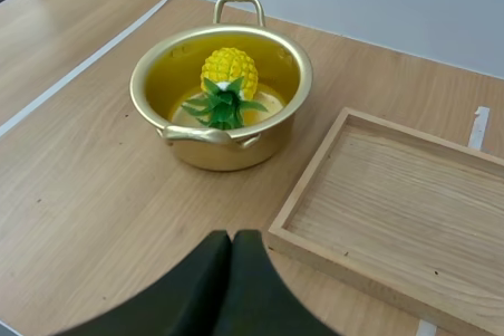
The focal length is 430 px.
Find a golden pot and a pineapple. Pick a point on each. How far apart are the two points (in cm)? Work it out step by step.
Golden pot: pixel (164, 78), depth ≈ 43.4 cm
Pineapple: pixel (229, 73), depth ≈ 42.5 cm
Offset across the image ≈ 6.6 cm
Depth offset = 43.4 − 42.5 = 0.9 cm
Total distance = √(offset across the image² + depth offset²) = √(6.6² + 0.9²) = 6.7 cm
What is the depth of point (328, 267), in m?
0.328
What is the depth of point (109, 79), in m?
0.505
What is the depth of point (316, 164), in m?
0.383
